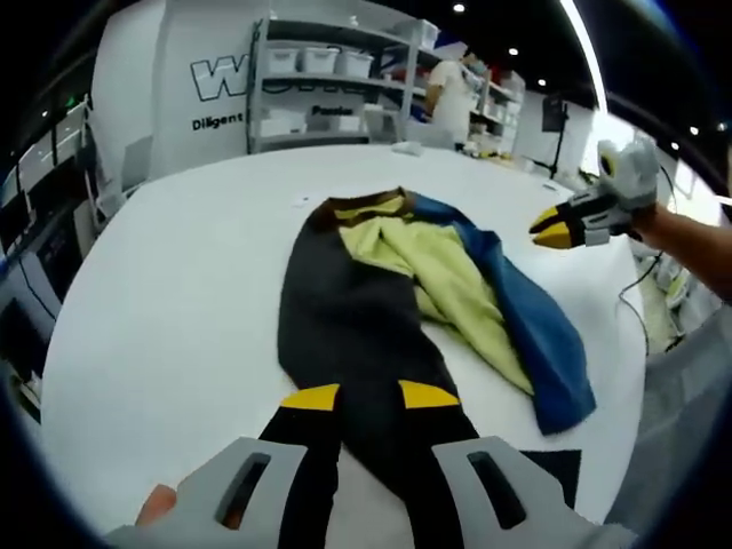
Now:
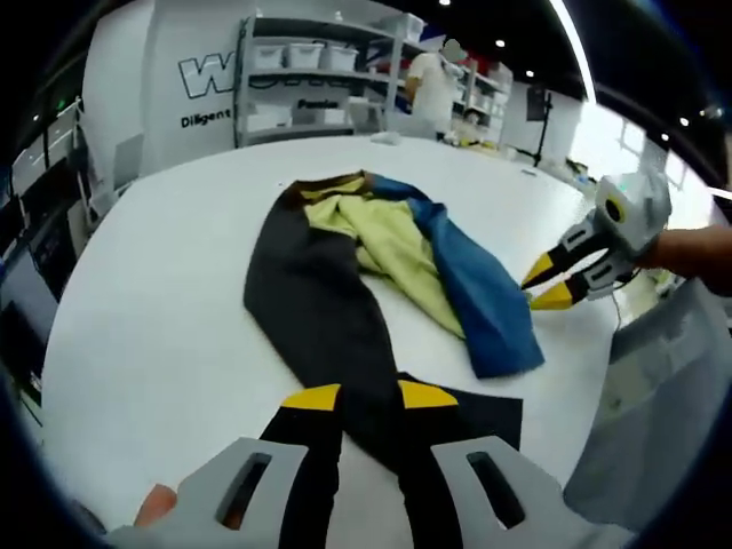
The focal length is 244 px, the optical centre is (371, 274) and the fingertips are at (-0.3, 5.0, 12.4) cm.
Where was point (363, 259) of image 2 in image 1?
[423, 304]
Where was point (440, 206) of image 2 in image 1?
[493, 236]
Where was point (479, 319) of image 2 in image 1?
[550, 376]
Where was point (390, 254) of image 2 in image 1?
[452, 298]
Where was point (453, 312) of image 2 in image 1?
[521, 367]
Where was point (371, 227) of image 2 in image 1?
[423, 260]
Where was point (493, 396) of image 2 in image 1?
[556, 451]
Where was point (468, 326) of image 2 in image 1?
[536, 382]
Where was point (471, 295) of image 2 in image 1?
[541, 348]
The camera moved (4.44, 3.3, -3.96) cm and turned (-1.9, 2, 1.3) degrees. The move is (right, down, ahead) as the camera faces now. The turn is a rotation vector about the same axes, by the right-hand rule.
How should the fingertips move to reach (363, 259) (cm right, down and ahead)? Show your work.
In image 1: (423, 304)
Lens distortion: small
With the camera's turn undone = (423, 304) rotated by (1.9, -2, -1.3) degrees = (415, 295)
Shift in x = 415 - 363 = 52 px
Pixels from centre = 415 - 371 = 44 px
Depth = (focal length * move right - pixels from centre * move ahead) / shift = (244 * 4.44 - 44 * (-3.96)) / 52 = (1083.36 - (-174.24)) / 52 = 1257.6 / 52 = 24.2 cm
Right of the camera = (x - centre x) * depth / focal length = (363 - 371) * 24.2 / 244 = -0.8 cm
Down from the camera = (y - centre y) * depth / focal length = (259 - 274) * 24.2 / 244 = -1.5 cm
Offset = (right, down, depth) - fingertips = (-0.8, -1.5, 24.2) - (-0.3, 5.0, 12.4) = (-0.5, -6.5, 11.8) cm
Would the fingertips close on that exact spot? no
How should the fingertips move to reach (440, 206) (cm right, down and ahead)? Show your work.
In image 1: (493, 236)
Lens distortion: too large to triangulate
Estimated depth: about 31.6 cm
Right of the camera: about 9.6 cm
Down from the camera: about -9.3 cm
Offset = (right, down, depth) - fingertips = (9.6, -9.3, 31.6) - (-0.3, 5.0, 12.4) = (9.9, -14.3, 19.2) cm
Would the fingertips close on that exact spot? no
